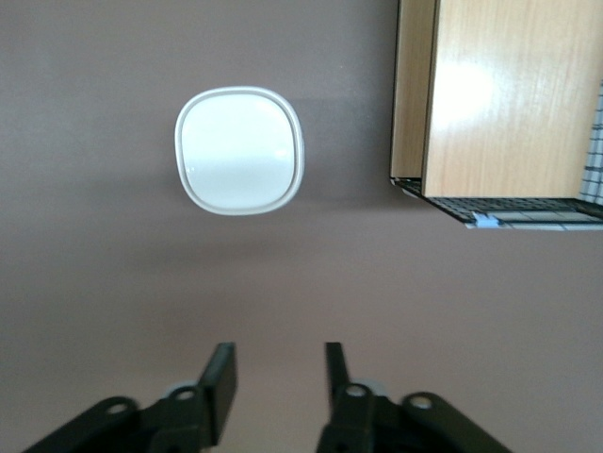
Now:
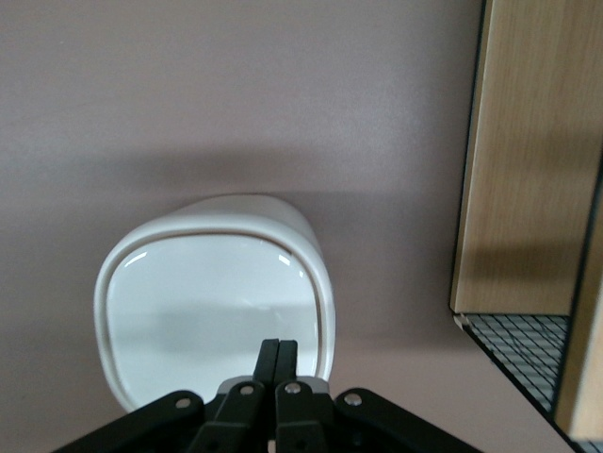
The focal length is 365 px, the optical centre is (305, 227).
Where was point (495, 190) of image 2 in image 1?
[410, 92]
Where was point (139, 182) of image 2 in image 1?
[184, 94]
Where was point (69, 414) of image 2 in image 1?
[137, 260]
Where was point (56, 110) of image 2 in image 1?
[132, 48]
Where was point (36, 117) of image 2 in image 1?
[119, 52]
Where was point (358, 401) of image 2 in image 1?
on the gripper
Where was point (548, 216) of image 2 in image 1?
hidden
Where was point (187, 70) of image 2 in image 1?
[214, 19]
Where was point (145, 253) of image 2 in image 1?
[201, 106]
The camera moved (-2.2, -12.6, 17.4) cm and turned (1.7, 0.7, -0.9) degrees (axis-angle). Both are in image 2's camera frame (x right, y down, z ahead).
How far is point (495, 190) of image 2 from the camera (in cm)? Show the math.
Same point in image 1: (410, 92)
Lens distortion: small
With the camera's turn undone = (410, 92) rotated by (-1.7, -0.7, 0.9) degrees = (406, 106)
Shift in x = 406 - 495 = -89 px
Pixels from centre = 406 - 305 = 101 px
Depth = (focal length * move right - pixels from centre * move ahead) / shift = (365 * (-2.2) - 101 * 17.4) / (-89) = (-803 - 1757.4) / (-89) = -2560.4 / (-89) = 28.8 cm
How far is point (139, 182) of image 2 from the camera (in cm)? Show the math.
Same point in image 1: (184, 94)
Lens distortion: small
With the camera's turn undone = (184, 94) rotated by (-1.7, -0.7, 0.9) degrees = (182, 104)
Shift in y = 104 - 182 = -78 px
Pixels from centre = 104 - 227 = -123 px
Depth = (focal length * move down - pixels from centre * move ahead) / shift = (365 * (-12.6) - (-123) * 17.4) / (-78) = (-4599 - (-2140.2)) / (-78) = -2458.8 / (-78) = 31.5 cm
